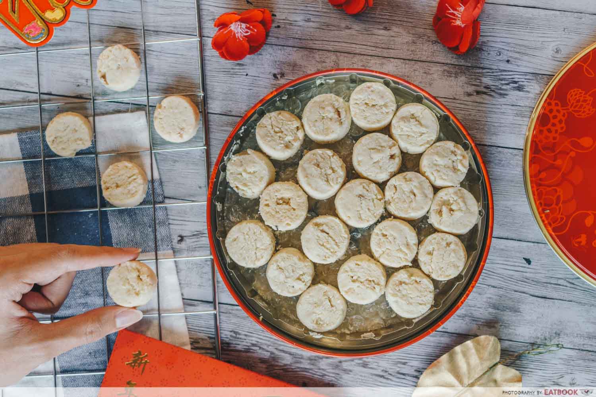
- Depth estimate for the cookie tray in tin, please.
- The cookie tray in tin sits about 0.349 m away.
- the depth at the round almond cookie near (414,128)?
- Its depth is about 0.337 m.
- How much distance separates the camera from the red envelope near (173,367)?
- Depth: 0.370 m.
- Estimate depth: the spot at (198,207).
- Around 0.384 m.
